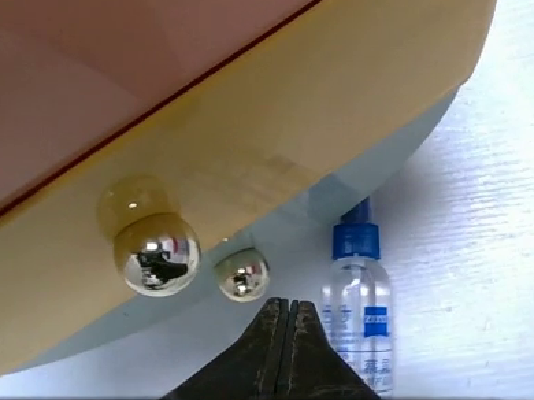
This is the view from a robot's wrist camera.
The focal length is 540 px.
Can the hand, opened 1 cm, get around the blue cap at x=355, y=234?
no

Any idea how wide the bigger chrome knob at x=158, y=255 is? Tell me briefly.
The bigger chrome knob at x=158, y=255: about 2.1 cm.

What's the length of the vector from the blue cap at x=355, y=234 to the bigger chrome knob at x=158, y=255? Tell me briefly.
Around 13.1 cm.

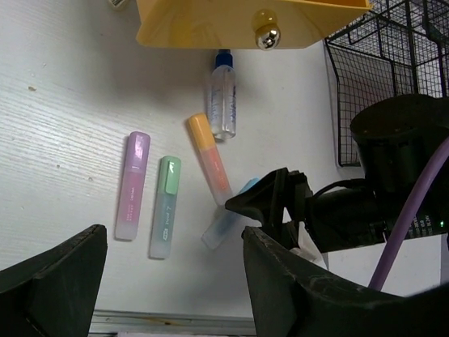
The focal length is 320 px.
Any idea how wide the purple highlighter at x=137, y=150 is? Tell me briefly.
The purple highlighter at x=137, y=150: about 2.3 cm.

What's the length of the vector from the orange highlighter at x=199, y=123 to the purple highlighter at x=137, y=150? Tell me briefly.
Around 8.8 cm.

